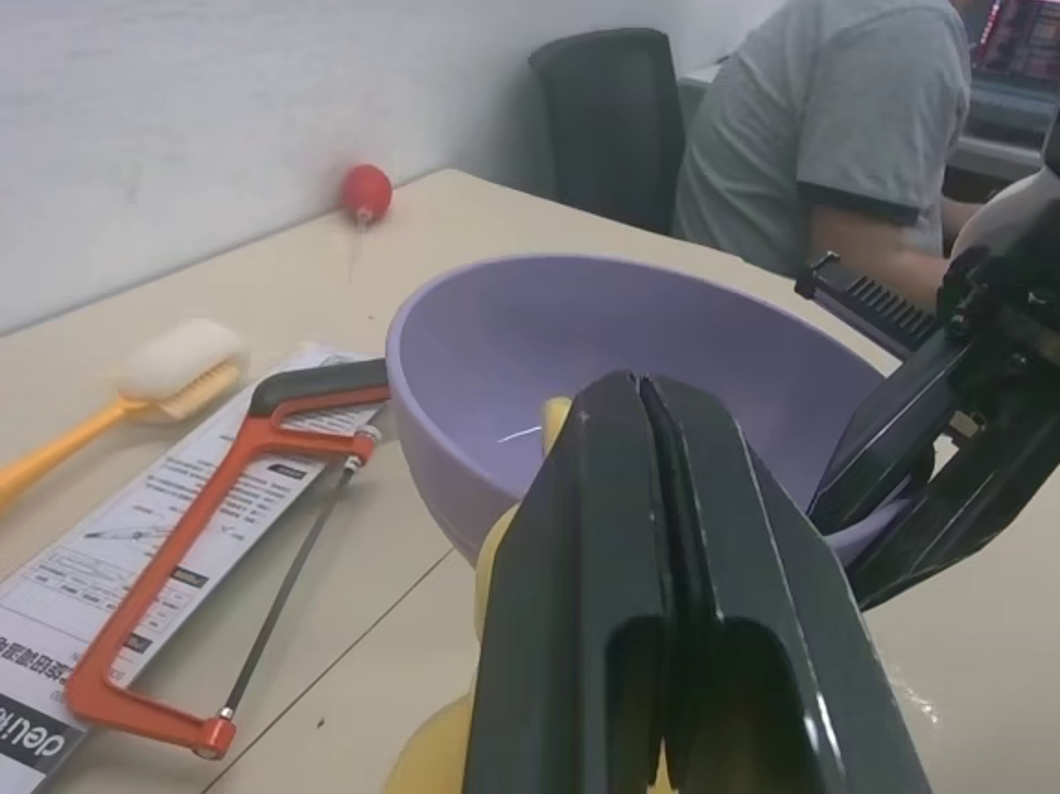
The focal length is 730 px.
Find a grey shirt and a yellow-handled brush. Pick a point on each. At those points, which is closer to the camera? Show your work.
Grey shirt: at (839, 94), depth ≈ 80.1 cm
Yellow-handled brush: at (129, 393), depth ≈ 43.6 cm
Compare the depths: 43.6 < 80.1
Closer: yellow-handled brush
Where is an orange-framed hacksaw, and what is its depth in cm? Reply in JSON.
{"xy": [181, 538], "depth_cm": 34.8}
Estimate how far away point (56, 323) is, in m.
0.539
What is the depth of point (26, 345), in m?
0.508
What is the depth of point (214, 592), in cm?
33.9
